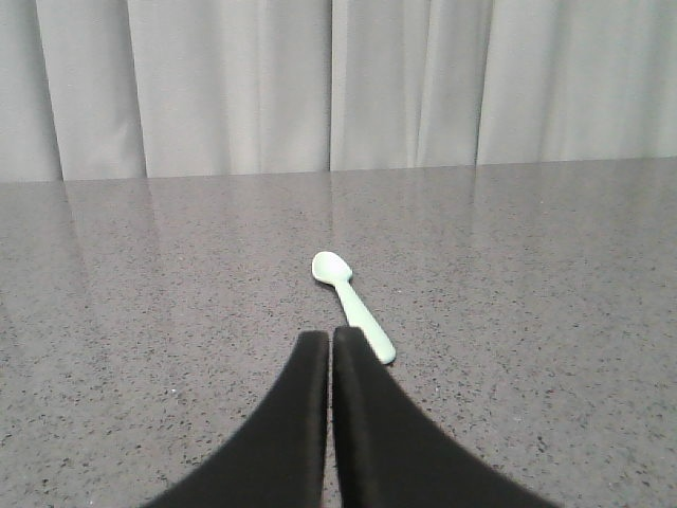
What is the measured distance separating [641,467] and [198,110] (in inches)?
26.63

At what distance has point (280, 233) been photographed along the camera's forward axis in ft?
1.83

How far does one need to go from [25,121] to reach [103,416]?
601 millimetres

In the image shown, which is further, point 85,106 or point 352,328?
point 85,106

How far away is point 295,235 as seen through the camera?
55.2 cm

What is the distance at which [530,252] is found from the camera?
0.50 metres

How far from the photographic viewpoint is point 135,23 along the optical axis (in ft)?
2.32

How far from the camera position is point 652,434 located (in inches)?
10.70

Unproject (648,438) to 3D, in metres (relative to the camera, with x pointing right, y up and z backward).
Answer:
(0.163, -0.104, -0.269)

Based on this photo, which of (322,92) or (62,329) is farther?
(322,92)

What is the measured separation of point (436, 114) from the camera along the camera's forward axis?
790 mm

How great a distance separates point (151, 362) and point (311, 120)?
51.7 cm

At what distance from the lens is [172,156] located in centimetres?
78.0

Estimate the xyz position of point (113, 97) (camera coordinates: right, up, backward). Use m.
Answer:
(-0.298, 0.190, -0.745)

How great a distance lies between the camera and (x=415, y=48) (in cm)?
76.8

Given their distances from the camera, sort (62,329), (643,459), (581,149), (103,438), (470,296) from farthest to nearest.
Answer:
(581,149)
(470,296)
(62,329)
(103,438)
(643,459)

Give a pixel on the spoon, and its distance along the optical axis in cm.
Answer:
(354,307), 38.4 cm

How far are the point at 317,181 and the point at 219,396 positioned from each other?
474 mm
